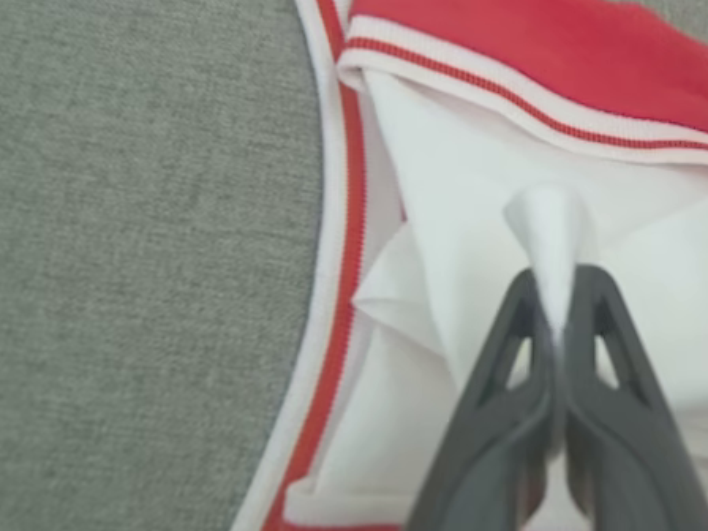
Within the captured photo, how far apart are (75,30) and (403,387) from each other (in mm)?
98

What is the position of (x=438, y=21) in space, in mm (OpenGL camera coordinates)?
(17, 53, -167)

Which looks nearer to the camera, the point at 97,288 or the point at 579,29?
the point at 97,288

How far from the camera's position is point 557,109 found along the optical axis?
16.2 cm

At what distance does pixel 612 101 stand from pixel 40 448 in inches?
4.98

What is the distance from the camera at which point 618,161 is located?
6.26 inches

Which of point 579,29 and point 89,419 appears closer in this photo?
point 89,419

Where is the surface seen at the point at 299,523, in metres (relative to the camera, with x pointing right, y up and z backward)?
(-0.008, -0.041, -0.131)

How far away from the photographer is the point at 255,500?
0.445 ft

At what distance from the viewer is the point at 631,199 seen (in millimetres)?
154

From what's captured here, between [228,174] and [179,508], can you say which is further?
[228,174]

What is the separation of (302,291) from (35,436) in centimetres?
4.7

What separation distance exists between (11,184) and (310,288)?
0.179 feet

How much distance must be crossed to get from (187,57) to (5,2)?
3.6 centimetres

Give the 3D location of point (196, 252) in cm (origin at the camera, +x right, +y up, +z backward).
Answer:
(-2.8, 0.3, -15.2)

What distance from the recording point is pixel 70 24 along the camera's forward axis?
0.557 ft

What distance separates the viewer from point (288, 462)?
0.138m

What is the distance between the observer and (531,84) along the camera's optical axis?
0.163 meters

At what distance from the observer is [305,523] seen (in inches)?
5.17

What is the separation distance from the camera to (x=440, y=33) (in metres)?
0.166

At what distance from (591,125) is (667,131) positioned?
0.062 feet
